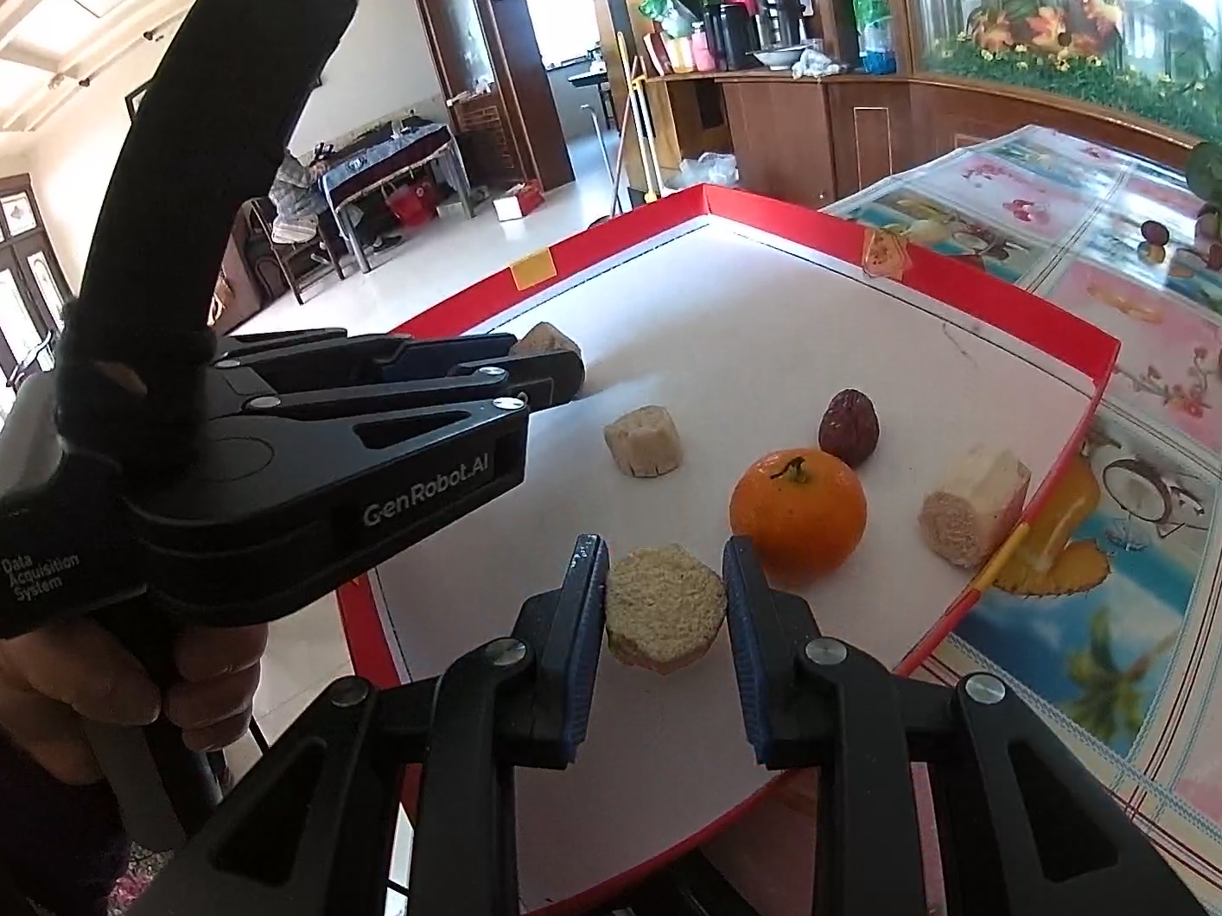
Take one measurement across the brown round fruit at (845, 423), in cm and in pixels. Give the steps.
Actual span ≈ 1.9 cm
Endpoints: (824, 411), (877, 442)
Span in the image = sqrt((877 - 824)^2 + (442 - 411)^2) = 61 px
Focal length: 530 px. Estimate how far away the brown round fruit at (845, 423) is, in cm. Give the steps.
Depth = focal length * actual span / span in the image = 530 * 1.9 / 61 = 16.5 cm
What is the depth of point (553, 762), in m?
0.063
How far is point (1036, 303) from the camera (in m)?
0.175
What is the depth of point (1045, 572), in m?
0.127
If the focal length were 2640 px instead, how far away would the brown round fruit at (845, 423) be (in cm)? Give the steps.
Depth = focal length * actual span / span in the image = 2640 * 1.9 / 61 = 82.2 cm
